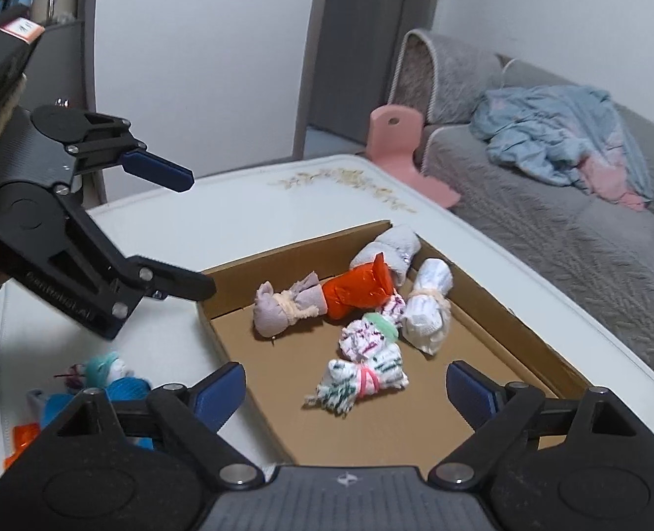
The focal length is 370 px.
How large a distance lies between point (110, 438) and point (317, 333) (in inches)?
10.42

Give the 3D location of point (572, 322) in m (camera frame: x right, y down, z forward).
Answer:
(0.306, 0.068, 0.381)

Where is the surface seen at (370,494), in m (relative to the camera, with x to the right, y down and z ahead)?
(0.007, 0.037, 0.050)

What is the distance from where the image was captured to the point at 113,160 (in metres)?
0.20

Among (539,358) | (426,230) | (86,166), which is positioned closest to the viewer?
(86,166)

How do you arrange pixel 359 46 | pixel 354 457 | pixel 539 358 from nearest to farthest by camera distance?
pixel 354 457
pixel 539 358
pixel 359 46

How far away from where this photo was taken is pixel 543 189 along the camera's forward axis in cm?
100.1

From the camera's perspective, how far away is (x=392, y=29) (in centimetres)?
178.1

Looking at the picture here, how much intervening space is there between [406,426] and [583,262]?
0.98 meters

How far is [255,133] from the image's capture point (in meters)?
1.45

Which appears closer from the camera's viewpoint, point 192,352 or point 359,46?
point 192,352

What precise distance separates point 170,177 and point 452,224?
41.4 cm

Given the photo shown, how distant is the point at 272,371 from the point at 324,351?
0.160 feet

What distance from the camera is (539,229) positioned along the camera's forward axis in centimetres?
100.8

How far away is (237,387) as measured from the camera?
0.382 ft

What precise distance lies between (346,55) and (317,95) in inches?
14.61

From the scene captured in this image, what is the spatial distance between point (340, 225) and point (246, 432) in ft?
1.00

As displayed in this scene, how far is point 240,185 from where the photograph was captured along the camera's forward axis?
543mm

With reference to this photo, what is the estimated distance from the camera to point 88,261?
14.7cm

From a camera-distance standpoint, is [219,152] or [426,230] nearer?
[426,230]

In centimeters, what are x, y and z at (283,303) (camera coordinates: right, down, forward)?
(-3.7, 3.2, 30.4)

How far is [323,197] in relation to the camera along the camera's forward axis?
0.54 meters

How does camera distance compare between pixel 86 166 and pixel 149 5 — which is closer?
pixel 86 166
